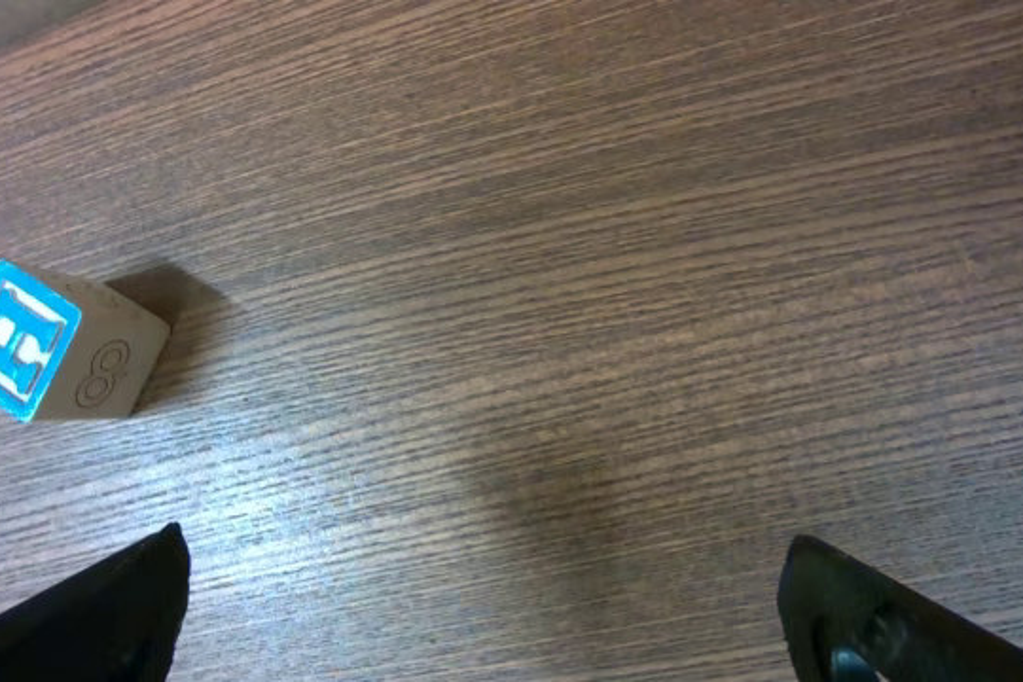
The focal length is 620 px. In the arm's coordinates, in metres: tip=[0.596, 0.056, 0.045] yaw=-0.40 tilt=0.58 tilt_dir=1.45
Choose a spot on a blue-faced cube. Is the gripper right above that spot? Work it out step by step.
Blue-faced cube: pixel (59, 341)
Spot straight below the gripper: (524, 513)
Offset right in the image ≈ -0.105 m
Offset up in the image ≈ 0.039 m
Image right, in the arm's axes = (cos(yaw), sin(yaw)) = (cos(-0.40), sin(-0.40)) = (0.921, -0.389)
Image up, in the arm's axes = (-sin(yaw), cos(yaw)) = (0.389, 0.921)
Move = offset right × image right + offset up × image up = -0.105 × (0.921, -0.389) + 0.039 × (0.389, 0.921) = (-0.082, 0.077) m
Target = tip + move = (0.596, 0.056) + (-0.082, 0.077) = (0.514, 0.133) m
Distance to move = √((-0.082)² + 0.077²) = 0.112 m
Lined up (within 0.02 m)? 0.112 ≥ 0.02, so no
